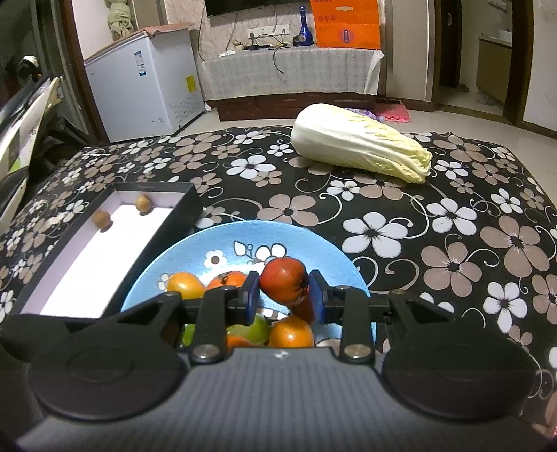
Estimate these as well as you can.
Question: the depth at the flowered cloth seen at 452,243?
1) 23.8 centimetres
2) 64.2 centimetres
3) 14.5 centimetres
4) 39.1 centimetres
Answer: 1) 23.8 centimetres

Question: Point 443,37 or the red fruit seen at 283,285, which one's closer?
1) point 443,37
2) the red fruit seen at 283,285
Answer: 2) the red fruit seen at 283,285

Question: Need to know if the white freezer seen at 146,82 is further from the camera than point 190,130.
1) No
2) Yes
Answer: 1) No

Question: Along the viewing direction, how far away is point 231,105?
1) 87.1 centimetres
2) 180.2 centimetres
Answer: 2) 180.2 centimetres

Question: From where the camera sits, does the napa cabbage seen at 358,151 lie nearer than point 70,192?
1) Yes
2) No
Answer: 1) Yes

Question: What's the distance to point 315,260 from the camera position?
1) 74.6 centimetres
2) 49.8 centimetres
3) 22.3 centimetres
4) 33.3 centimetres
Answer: 3) 22.3 centimetres

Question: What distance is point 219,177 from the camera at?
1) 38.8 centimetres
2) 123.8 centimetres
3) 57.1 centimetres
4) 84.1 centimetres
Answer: 1) 38.8 centimetres

